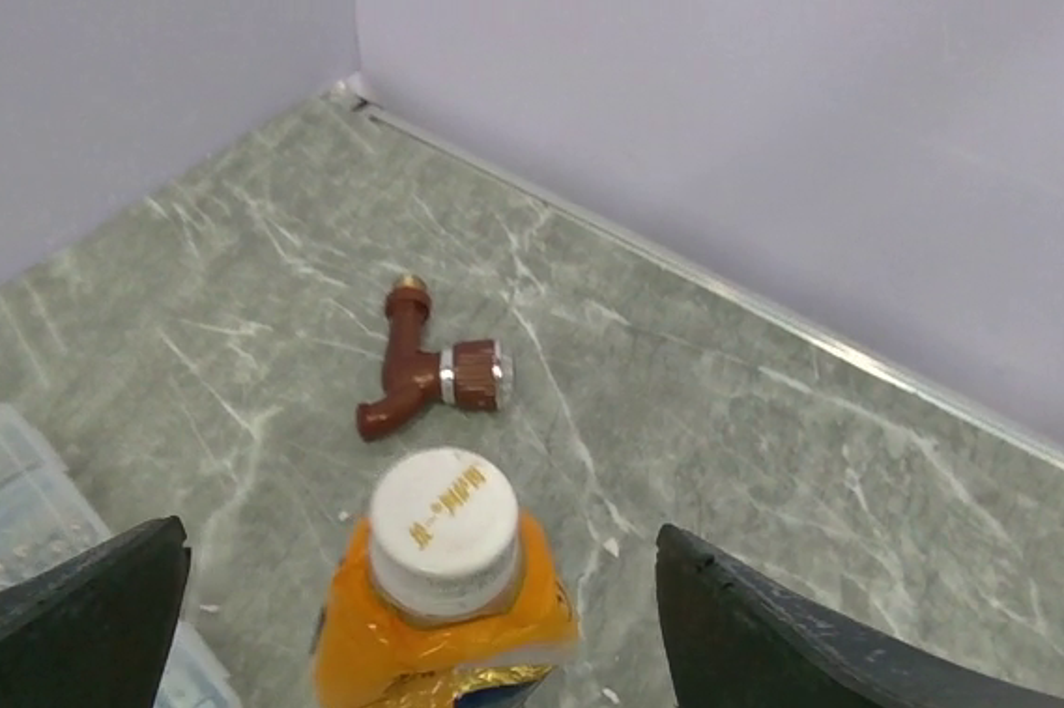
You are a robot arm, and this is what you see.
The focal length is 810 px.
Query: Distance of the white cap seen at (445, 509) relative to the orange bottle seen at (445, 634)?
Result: Around 3.0 cm
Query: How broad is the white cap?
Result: Around 2.8 cm
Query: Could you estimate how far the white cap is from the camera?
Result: Around 15.9 cm
